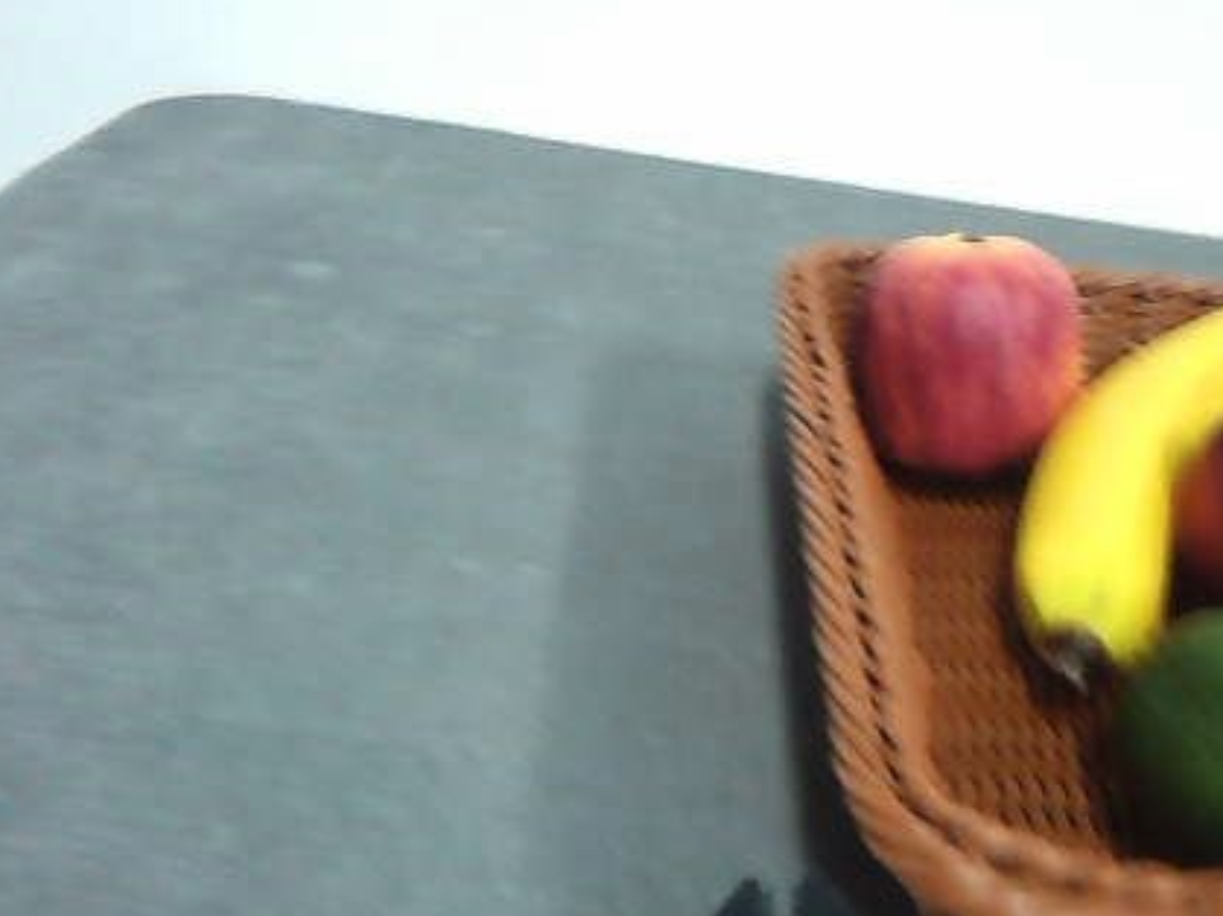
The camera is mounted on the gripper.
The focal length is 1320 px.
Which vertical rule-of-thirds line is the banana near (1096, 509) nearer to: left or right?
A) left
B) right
B
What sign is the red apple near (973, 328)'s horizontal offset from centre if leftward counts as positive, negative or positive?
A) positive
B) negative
B
